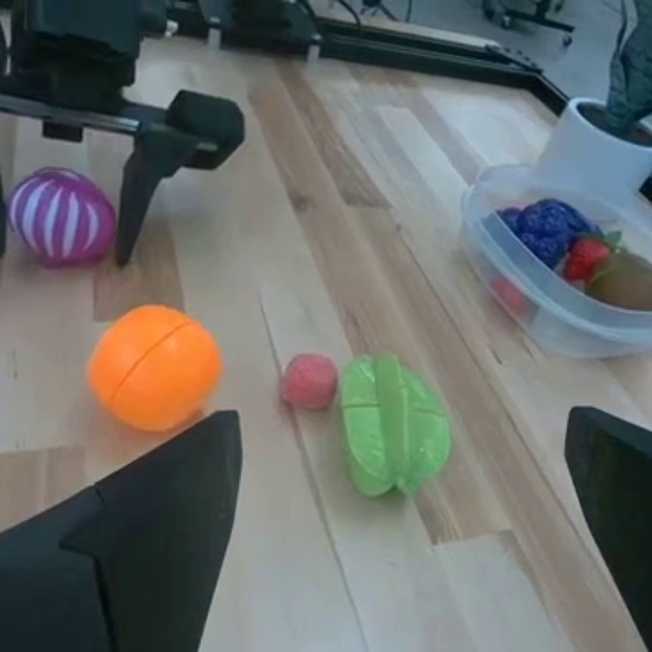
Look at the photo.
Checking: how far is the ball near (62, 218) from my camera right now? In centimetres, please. 28.9 cm
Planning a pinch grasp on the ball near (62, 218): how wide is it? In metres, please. 0.054 m
